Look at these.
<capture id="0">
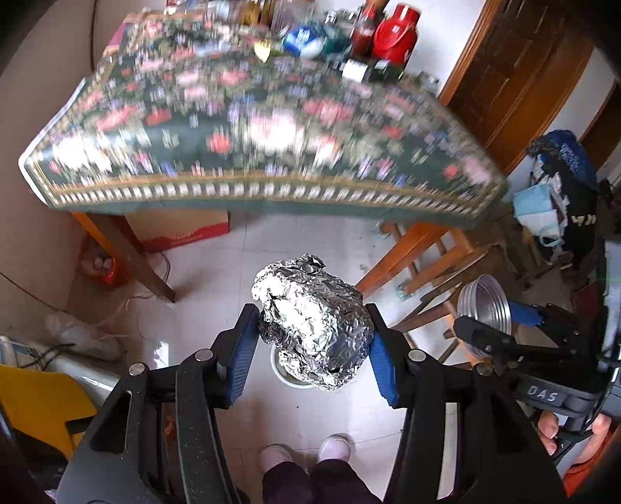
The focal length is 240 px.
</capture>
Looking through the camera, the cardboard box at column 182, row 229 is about 31 inches away.
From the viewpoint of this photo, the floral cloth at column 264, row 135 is 8 inches away.
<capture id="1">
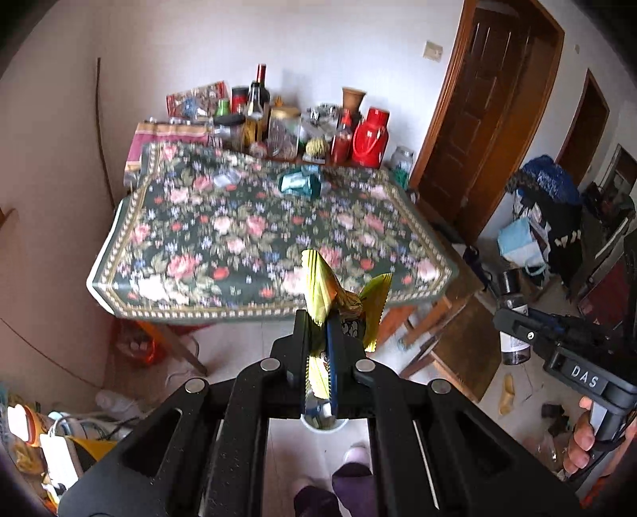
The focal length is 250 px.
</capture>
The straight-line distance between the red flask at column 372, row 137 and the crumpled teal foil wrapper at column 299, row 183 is 11 inches.
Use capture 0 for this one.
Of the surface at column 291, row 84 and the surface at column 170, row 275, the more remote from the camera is the surface at column 170, row 275.
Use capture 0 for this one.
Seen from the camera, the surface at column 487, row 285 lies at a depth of 7 inches.
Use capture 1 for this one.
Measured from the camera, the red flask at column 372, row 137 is 25 inches away.
